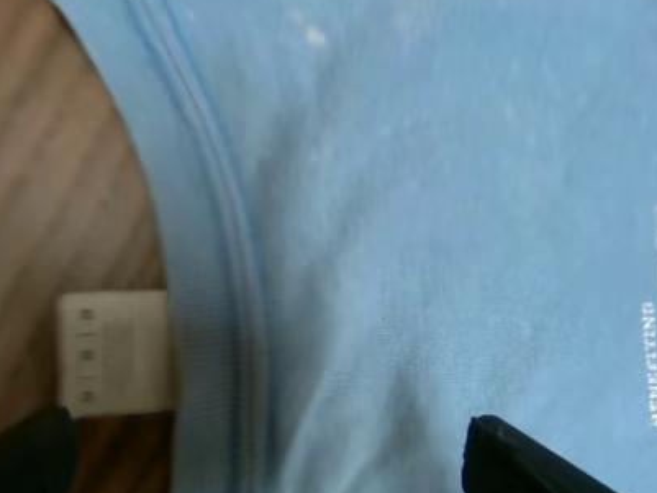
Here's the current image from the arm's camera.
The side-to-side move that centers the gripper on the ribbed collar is 1.3 centimetres to the left.
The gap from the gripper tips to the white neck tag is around 4.4 centimetres.
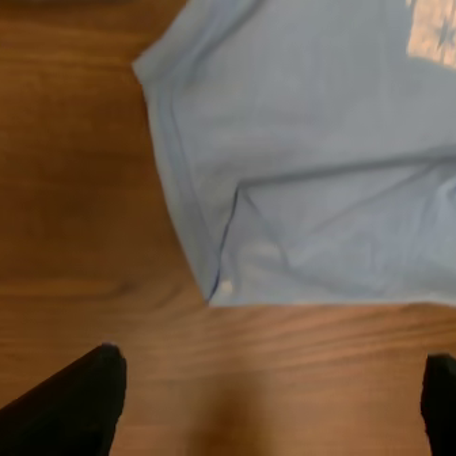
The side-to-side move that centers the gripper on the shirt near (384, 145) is 7.2 centimetres to the right.
